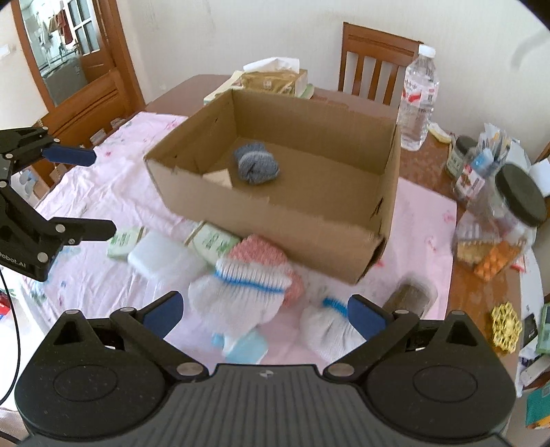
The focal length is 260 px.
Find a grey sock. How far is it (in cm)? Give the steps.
Position in the image: (258, 166)
Opposite edges: (238, 167), (274, 158)
Apparent span = √((274 − 238)² + (167 − 158)²) = 37 px
Physical span ≈ 5.5 cm
Distance = focal length × physical span ÷ apparent span = 260 × 5.5 ÷ 37 = 38.6 cm
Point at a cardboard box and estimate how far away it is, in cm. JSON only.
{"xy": [327, 210], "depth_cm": 35.8}
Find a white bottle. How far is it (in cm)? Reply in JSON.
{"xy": [421, 87], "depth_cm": 33.5}
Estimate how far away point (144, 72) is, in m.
1.637
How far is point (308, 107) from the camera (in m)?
0.360
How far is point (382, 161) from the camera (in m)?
0.368
